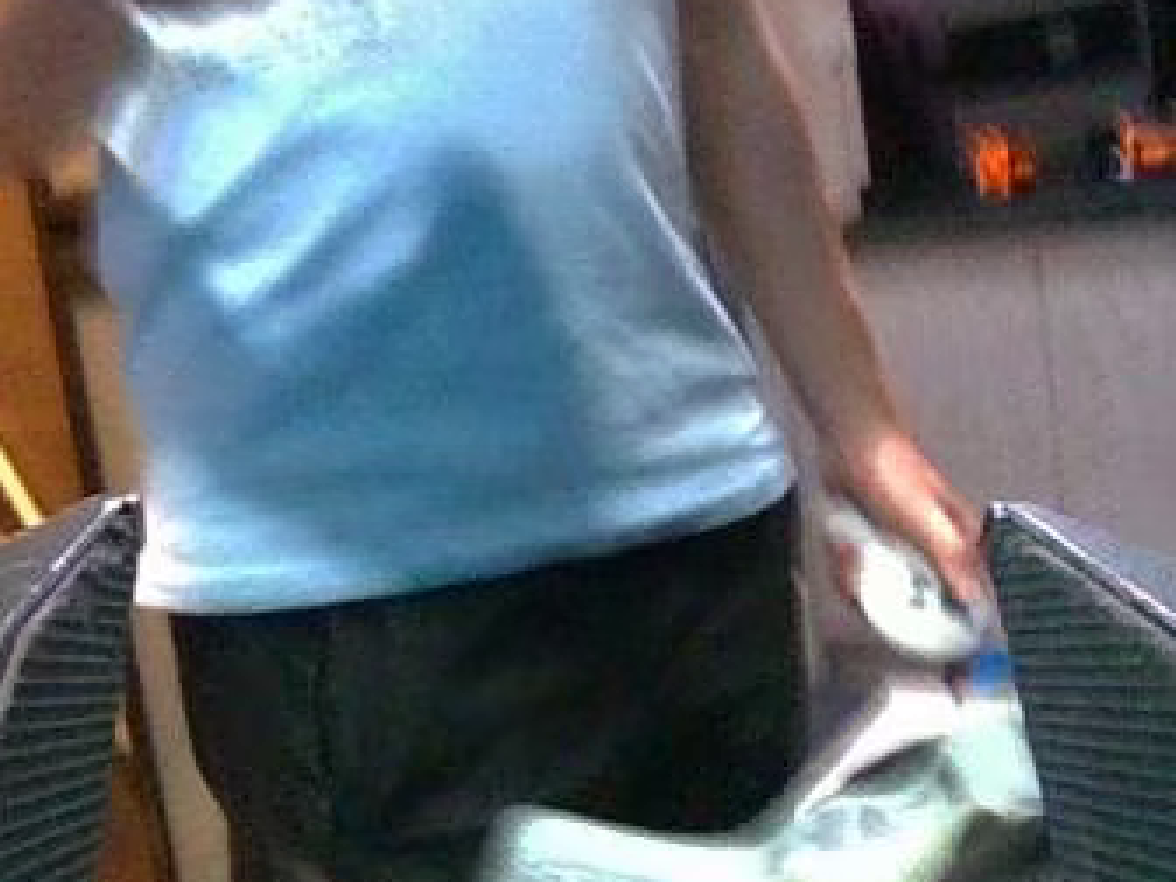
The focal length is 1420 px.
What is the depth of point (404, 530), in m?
0.664
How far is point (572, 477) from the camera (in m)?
0.689
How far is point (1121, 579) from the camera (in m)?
0.096
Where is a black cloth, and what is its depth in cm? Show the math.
Pixel: (530, 705)
Edges: (234, 849), (801, 741)
Size in pixels = √((801 - 234)² + (849 - 741)²) = 577 px
Actual size ≈ 30.4 cm
Distance = focal length · actual size / size in pixels = 1420 · 30.4 / 577 = 74.8 cm
